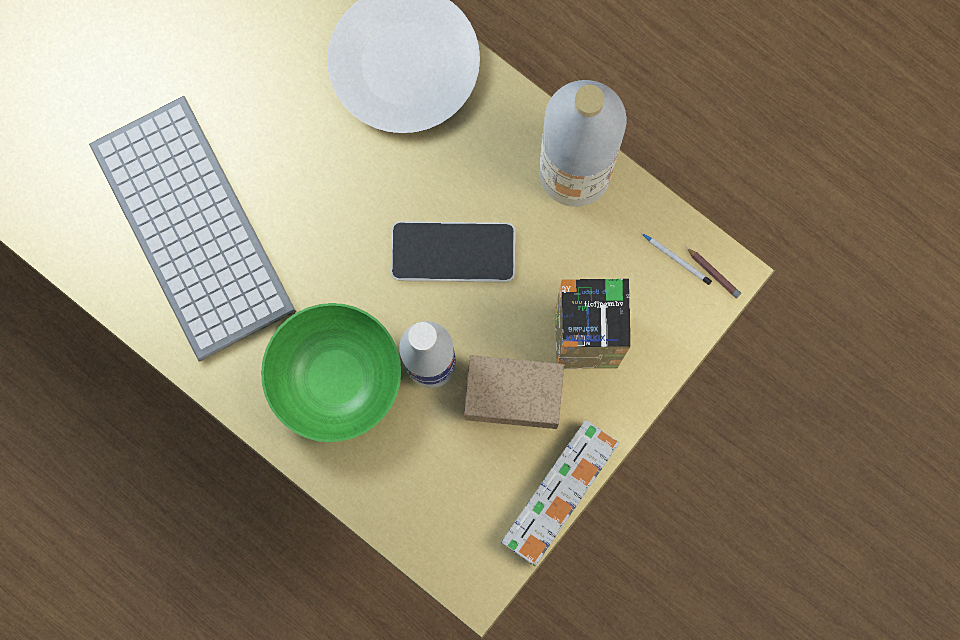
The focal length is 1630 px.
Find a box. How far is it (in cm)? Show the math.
Location: (592, 323)
Edges: (556, 324), (629, 324)
Apparent size = 629 - 556 = 73 px
Actual size ≈ 7.9 cm
Depth = focal length × actual size / apparent size = 1630 × 7.9 / 73 = 176.4 cm
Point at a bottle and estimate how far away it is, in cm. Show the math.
Location: (428, 354)
Edges: (405, 364), (452, 343)
Apparent size = √((452 - 405)² + (364 - 343)²) = 51 px
Actual size ≈ 5.7 cm
Depth = focal length × actual size / apparent size = 1630 × 5.7 / 51 = 182.2 cm
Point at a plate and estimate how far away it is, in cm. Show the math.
Location: (403, 62)
Edges: (328, 66), (478, 66)
Apparent size = 478 - 328 = 150 px
Actual size ≈ 18.3 cm
Depth = focal length × actual size / apparent size = 1630 × 18.3 / 150 = 198.9 cm
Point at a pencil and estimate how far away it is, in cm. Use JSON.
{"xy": [714, 273], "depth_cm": 194.9}
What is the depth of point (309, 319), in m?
1.92
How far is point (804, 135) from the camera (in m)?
2.73
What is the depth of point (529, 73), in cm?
275.5
